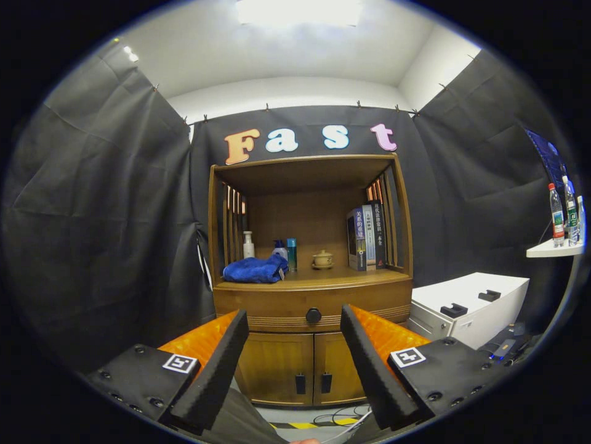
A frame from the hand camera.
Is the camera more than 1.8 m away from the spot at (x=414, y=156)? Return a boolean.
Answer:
false
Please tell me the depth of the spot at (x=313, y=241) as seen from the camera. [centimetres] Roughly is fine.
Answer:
approx. 91 cm
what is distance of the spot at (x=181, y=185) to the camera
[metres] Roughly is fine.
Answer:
approx. 1.31 m
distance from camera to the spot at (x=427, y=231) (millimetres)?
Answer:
approx. 1217 mm
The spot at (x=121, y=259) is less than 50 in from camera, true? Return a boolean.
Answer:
true
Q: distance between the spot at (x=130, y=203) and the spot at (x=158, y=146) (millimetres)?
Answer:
approx. 528 mm
